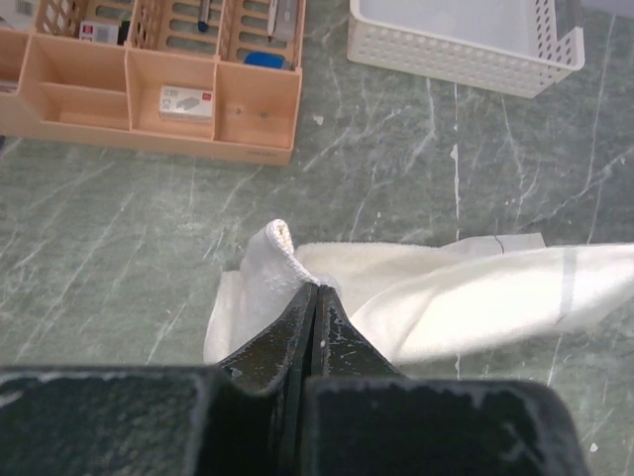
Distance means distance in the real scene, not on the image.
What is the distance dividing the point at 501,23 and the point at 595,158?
0.233 metres

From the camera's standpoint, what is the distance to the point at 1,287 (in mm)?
420

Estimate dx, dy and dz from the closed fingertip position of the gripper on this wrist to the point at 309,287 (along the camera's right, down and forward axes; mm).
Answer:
(-3, -3, -14)

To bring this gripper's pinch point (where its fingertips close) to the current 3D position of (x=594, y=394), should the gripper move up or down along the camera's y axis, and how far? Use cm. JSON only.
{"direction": "down", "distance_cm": 16.9}

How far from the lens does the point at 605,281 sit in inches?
13.95

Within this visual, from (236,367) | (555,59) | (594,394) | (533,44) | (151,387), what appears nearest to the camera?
(151,387)

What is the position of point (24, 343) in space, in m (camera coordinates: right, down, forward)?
(-0.275, 0.099, 0.412)

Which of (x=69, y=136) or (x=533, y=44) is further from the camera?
(x=533, y=44)

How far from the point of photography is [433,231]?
50.8cm

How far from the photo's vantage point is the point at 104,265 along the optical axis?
43.9cm

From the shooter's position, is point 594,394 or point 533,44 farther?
point 533,44

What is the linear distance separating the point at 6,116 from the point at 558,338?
2.092 ft

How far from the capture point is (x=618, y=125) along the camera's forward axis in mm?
595

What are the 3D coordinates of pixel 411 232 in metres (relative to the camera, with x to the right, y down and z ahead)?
(0.112, -0.006, 0.502)

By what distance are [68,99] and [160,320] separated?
23.7cm

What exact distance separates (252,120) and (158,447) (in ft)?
1.626

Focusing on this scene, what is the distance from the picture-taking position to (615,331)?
1.694 ft

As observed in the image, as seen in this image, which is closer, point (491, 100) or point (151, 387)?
point (151, 387)

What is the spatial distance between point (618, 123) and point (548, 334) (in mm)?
338

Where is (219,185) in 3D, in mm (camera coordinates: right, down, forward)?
(-107, -57, 478)

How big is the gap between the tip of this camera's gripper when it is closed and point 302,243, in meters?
0.329

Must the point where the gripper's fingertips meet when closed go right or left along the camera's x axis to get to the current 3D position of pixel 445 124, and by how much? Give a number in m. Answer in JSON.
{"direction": "right", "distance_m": 0.165}

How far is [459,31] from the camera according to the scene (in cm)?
58.1

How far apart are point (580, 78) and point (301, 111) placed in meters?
0.420

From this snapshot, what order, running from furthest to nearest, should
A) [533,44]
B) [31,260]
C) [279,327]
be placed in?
[533,44], [31,260], [279,327]

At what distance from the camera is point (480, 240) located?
51.5 centimetres

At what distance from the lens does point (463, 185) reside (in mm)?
529
